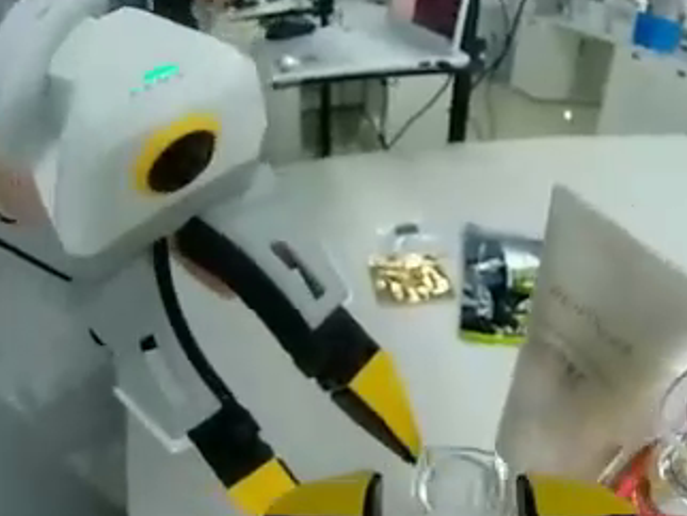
> Is the point at (131, 148) located more distant from the camera compared to the point at (442, 382)? Return a boolean.
False
> The point at (508, 114) and the point at (442, 43): which of them is farther from the lens?
Probably the point at (508, 114).
> Is the camera more than 110 centimetres away from the point at (611, 41)? Return a boolean.
True
> How much distance separates the camera from the point at (353, 325)? Round it.
About 17 centimetres.
